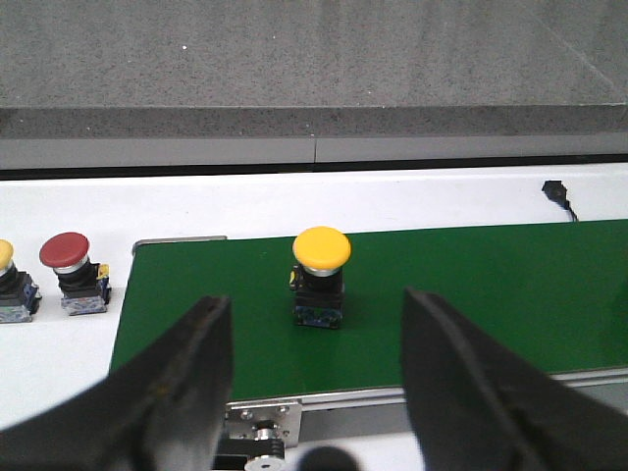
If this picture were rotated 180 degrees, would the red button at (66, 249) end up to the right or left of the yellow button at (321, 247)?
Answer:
Right
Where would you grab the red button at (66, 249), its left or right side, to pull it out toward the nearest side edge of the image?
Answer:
Left
